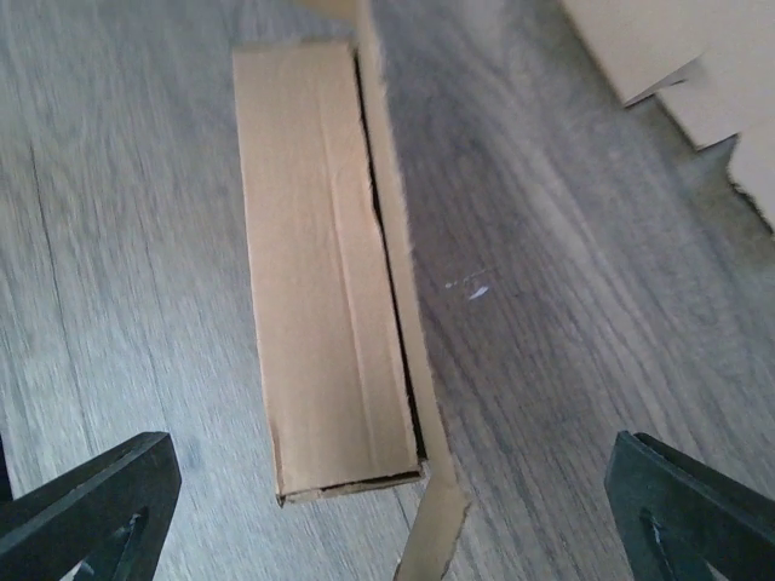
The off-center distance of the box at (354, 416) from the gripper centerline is 1.3 centimeters left.
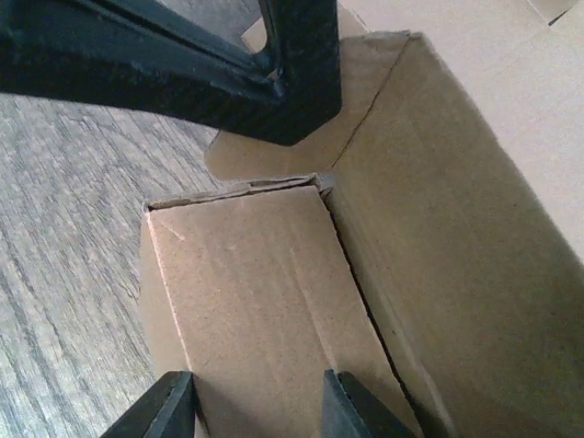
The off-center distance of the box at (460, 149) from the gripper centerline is 3.8 centimeters right.
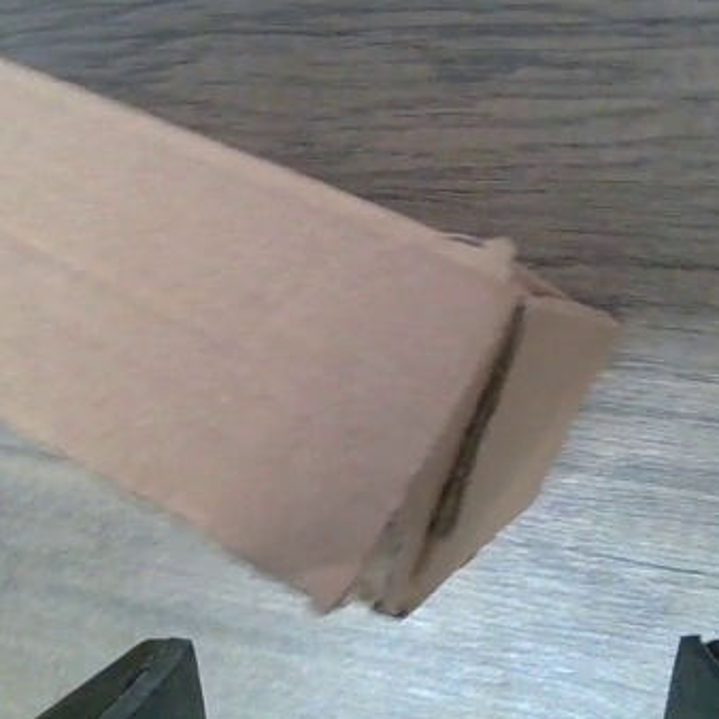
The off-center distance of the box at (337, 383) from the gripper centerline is 1.2 centimeters left.
